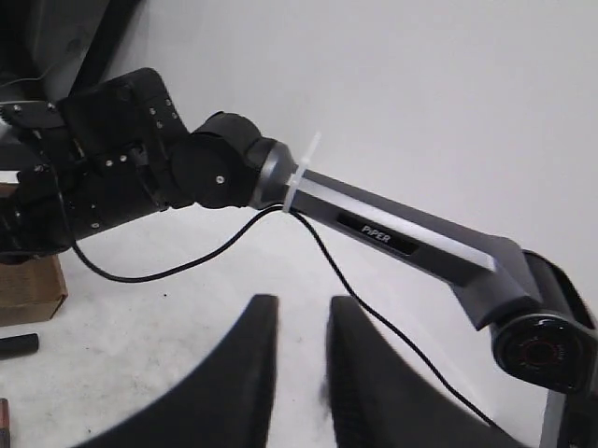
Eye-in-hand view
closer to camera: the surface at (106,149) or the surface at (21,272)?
The surface at (106,149) sits closer.
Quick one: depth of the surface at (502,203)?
Roughly 74.5cm from the viewpoint.
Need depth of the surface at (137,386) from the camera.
I'd say 46.8cm.
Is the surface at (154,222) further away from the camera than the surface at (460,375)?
Nope
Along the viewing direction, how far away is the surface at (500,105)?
It's 72.9cm away.
